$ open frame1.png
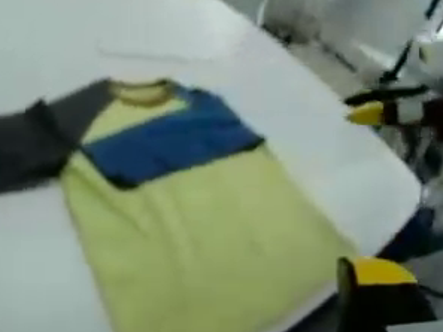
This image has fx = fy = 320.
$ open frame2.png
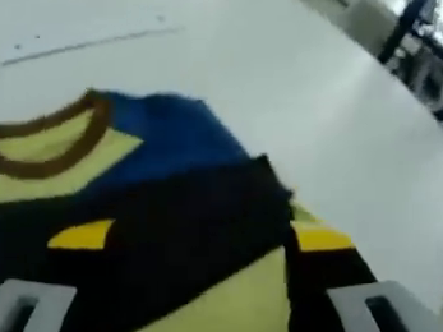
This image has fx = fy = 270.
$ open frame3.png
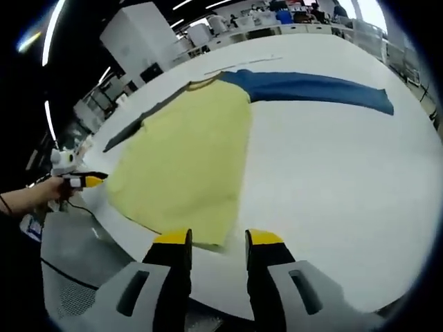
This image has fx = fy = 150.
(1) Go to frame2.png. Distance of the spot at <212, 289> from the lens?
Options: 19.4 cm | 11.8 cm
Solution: 19.4 cm
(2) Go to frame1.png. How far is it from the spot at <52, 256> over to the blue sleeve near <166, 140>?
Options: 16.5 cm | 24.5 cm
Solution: 24.5 cm
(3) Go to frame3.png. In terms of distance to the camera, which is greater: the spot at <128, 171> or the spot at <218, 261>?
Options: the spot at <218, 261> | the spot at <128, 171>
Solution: the spot at <128, 171>
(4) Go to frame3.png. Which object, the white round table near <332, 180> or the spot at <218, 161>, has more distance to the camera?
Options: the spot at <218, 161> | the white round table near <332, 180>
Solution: the spot at <218, 161>
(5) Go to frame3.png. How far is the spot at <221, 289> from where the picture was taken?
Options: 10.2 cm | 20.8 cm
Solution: 10.2 cm
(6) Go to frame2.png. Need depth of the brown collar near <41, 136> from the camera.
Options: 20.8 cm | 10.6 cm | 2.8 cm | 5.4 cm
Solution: 20.8 cm
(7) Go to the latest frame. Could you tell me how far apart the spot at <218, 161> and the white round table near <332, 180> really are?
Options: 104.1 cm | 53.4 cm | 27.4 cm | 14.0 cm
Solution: 14.0 cm
